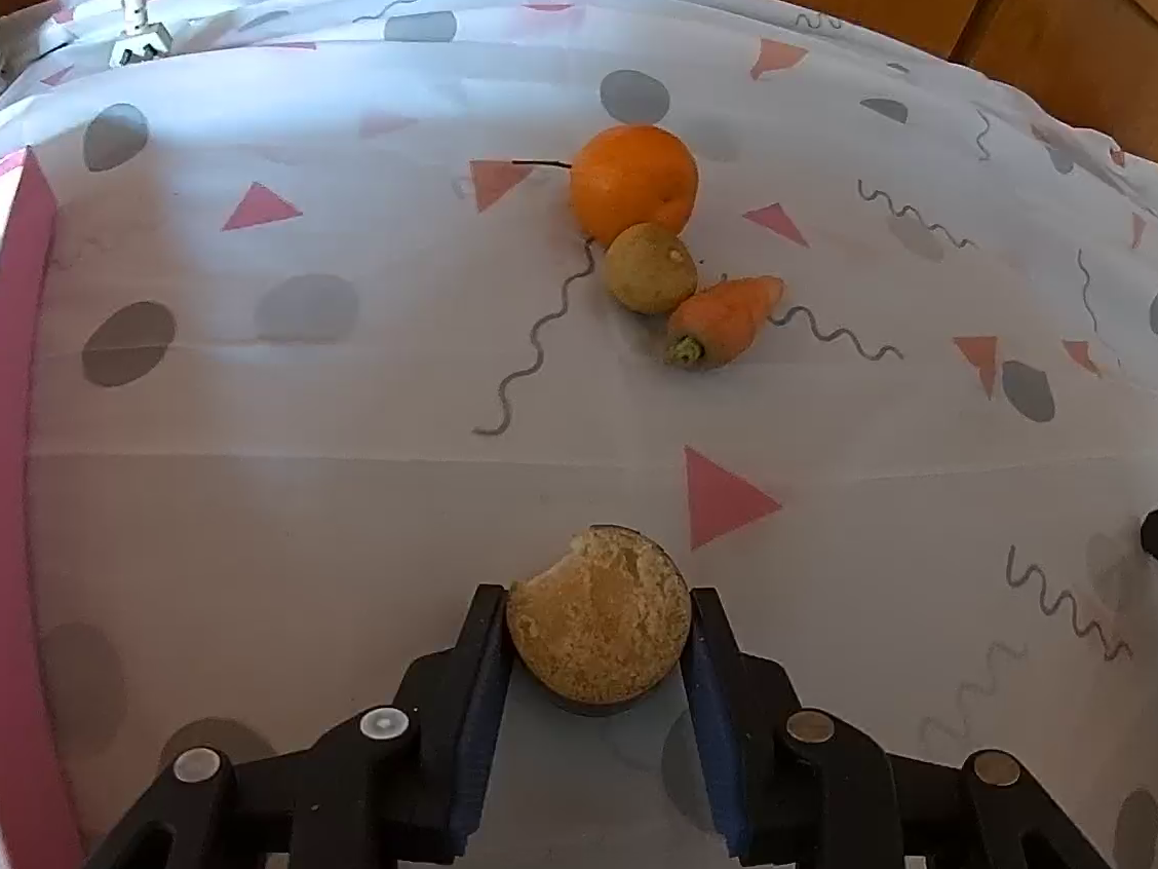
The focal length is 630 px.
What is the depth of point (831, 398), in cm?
17.6
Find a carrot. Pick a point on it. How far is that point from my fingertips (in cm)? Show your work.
Where the fingertips would meet: at (592, 602), depth: about 13.1 cm
Carrot: at (715, 323), depth: about 16.0 cm
Forward = object depth - fingertip depth = 16.0 - 13.1 = 2.9 cm
Right of the fingertips: about 3.2 cm
Down from the fingertips: about -6.5 cm
Straight-line distance = sqrt(forward^2 + right^2 + down^2) = sqrt(2.9^2 + 3.2^2 + (-6.5)^2) = 7.8 cm
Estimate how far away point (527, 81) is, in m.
0.23
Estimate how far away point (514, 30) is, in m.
0.22
